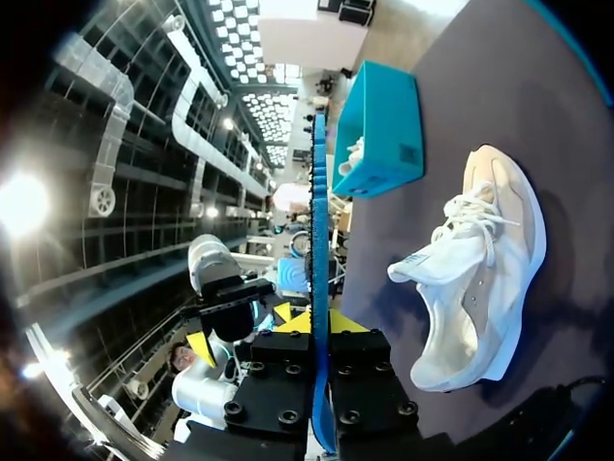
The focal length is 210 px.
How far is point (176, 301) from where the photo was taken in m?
5.125

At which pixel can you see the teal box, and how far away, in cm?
(381, 133), 36.0 cm

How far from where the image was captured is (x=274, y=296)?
0.257 m

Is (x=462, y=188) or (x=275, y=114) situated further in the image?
(x=275, y=114)

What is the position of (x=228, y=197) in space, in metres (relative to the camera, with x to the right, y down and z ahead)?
(-3.023, -1.267, 7.375)

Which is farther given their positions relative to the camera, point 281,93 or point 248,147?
point 248,147

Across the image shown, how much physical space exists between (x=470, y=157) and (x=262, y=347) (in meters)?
0.271

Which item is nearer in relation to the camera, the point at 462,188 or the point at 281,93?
the point at 462,188

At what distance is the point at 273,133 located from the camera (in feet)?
23.402

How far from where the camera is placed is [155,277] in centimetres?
416.8

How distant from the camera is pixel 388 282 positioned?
496 mm

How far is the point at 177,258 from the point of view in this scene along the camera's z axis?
5.348m

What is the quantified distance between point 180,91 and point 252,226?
5.416 m

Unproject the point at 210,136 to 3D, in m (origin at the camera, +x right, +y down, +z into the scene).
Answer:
(-3.333, -3.214, 5.926)

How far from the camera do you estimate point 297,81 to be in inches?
218.85

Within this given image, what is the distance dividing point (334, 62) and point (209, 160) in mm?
4944

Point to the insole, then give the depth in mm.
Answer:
(318,212), 89 mm

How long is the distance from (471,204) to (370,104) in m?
0.323

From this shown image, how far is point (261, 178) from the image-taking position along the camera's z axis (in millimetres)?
7615
